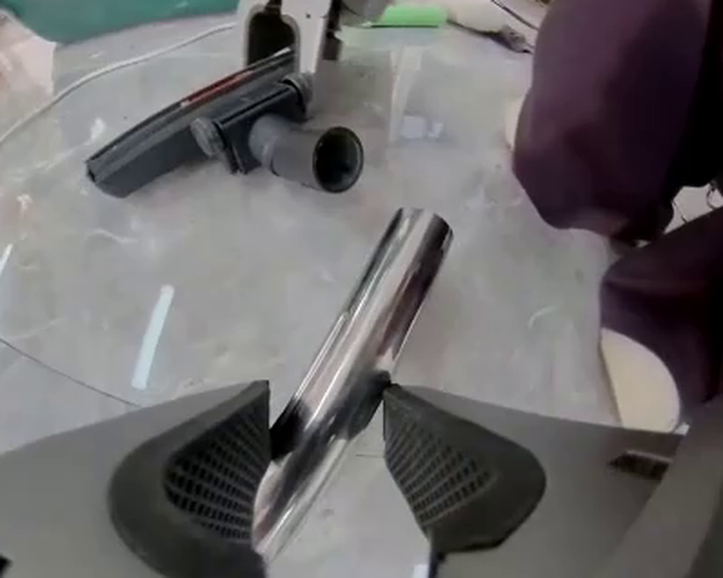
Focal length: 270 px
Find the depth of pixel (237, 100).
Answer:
In camera coordinates, pixel (237, 100) has a depth of 17.3 centimetres.
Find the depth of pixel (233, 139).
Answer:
In camera coordinates, pixel (233, 139) has a depth of 17.2 centimetres.
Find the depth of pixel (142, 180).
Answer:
In camera coordinates, pixel (142, 180) has a depth of 16.9 centimetres.
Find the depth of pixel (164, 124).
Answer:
In camera coordinates, pixel (164, 124) has a depth of 15.8 centimetres.
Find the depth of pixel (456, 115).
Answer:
In camera coordinates, pixel (456, 115) has a depth of 27.9 centimetres.
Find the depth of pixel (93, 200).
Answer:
In camera coordinates, pixel (93, 200) has a depth of 16.9 centimetres.
